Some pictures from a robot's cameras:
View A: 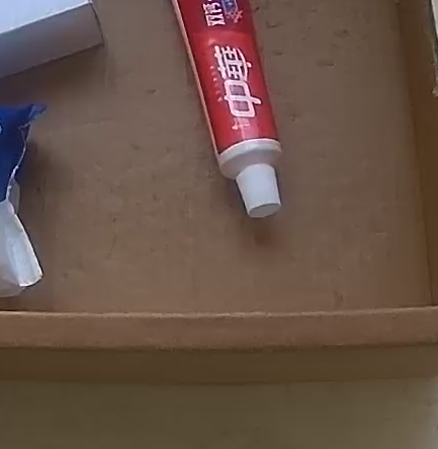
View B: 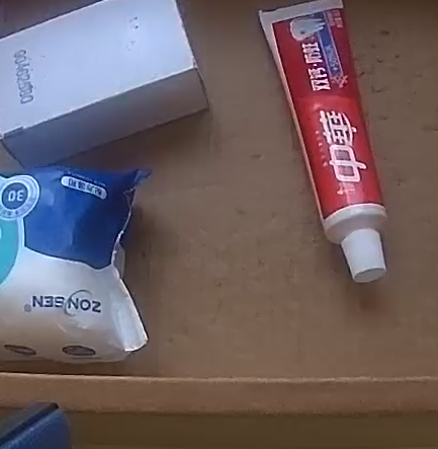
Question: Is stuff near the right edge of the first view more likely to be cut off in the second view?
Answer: yes

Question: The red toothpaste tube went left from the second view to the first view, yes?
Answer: yes

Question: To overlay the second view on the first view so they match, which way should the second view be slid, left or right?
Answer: left

